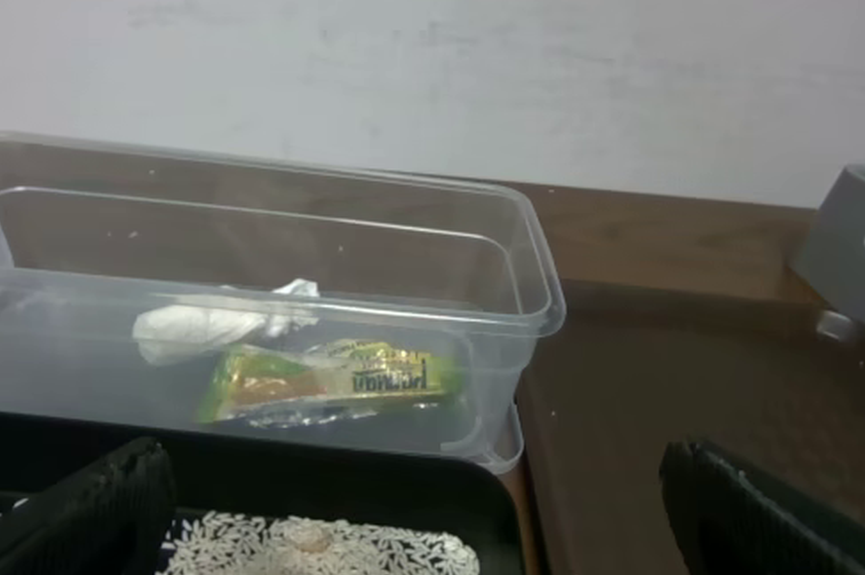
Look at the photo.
measured fingertip distance to the white tissue at (182, 332) = 185 millimetres.
